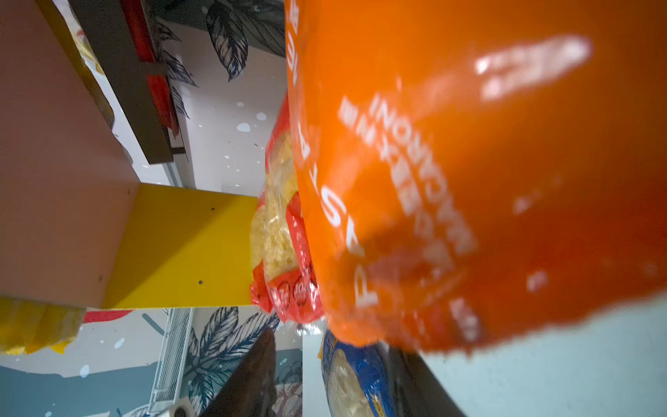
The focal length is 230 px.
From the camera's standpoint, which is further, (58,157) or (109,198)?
(109,198)

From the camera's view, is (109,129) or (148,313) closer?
(109,129)

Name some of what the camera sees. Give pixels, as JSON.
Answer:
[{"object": "shelved orange bag", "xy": [487, 162]}]

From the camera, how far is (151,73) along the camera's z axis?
0.892 ft

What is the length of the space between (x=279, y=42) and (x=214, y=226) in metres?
0.33

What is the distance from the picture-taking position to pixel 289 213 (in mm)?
160

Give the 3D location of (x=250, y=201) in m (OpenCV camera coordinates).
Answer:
(-0.170, -0.007, 0.487)

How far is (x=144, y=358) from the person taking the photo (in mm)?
632

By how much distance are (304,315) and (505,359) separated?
17.1cm

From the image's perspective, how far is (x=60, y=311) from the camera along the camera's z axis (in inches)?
10.85

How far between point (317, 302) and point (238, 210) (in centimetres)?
36.4

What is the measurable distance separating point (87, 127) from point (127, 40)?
0.378 ft

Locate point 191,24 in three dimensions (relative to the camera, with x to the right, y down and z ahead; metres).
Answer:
(-0.230, -0.276, 0.383)

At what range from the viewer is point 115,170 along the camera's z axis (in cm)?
34.2

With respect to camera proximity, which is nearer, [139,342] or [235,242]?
[235,242]

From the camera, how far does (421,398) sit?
0.203 ft

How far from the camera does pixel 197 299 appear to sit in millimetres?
387

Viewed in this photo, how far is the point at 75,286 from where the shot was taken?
28.5cm
